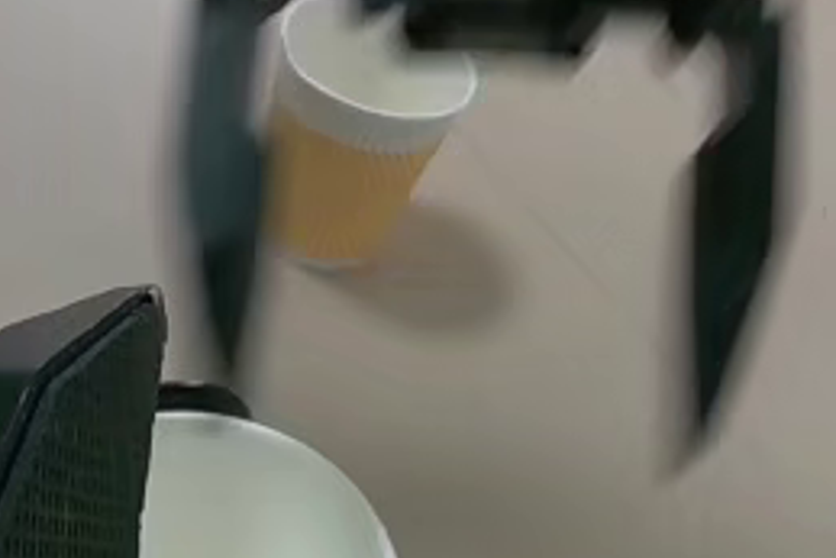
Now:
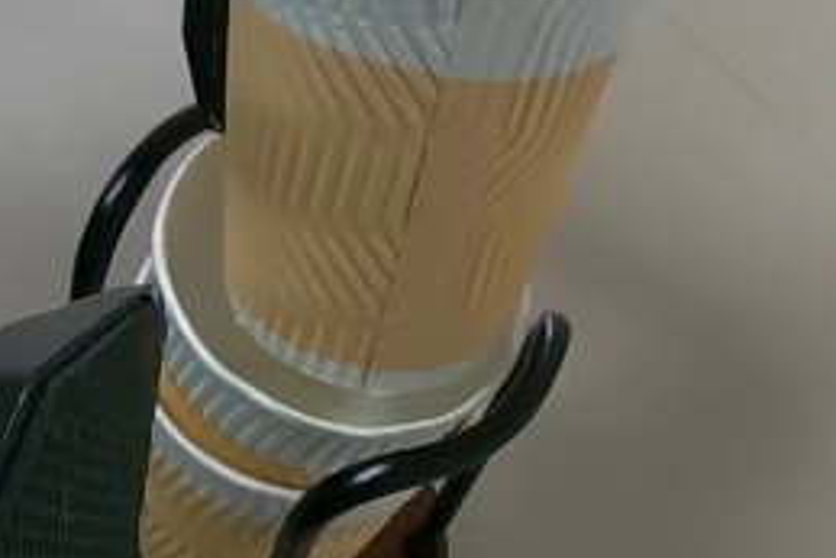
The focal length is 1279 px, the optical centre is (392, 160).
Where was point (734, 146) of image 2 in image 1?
[718, 515]
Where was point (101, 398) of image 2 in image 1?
on the gripper
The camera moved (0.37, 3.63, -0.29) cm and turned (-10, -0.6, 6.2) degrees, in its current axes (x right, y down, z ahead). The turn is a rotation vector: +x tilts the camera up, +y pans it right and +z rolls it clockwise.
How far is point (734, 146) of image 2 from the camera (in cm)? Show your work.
Same point in image 1: (718, 515)
Lens distortion: small
With the camera's turn undone = (718, 515) rotated by (10, 0.6, -6.2) degrees = (746, 248)
Disparity in y = 248 - 146 = 102 px
Pixels from centre = 248 - 160 = 88 px
Depth = (focal length * move down - pixels from centre * move ahead) / disparity = (1279 * 3.63 - 88 * (-0.29)) / 102 = (4642.77 - (-25.52)) / 102 = 4668.29 / 102 = 45.8 cm
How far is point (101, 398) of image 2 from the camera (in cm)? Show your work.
Same point in image 1: it moves with the camera, so can't triangulate
Estimated depth ~ 8.9 cm
